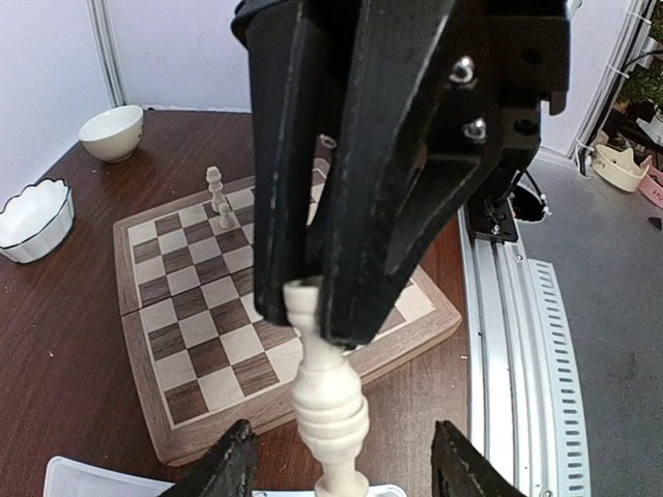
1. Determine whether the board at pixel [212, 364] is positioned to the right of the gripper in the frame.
no
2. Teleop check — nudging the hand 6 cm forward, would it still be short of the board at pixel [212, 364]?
yes
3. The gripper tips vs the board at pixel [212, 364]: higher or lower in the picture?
lower
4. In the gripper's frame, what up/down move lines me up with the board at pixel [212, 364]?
10.0 cm down
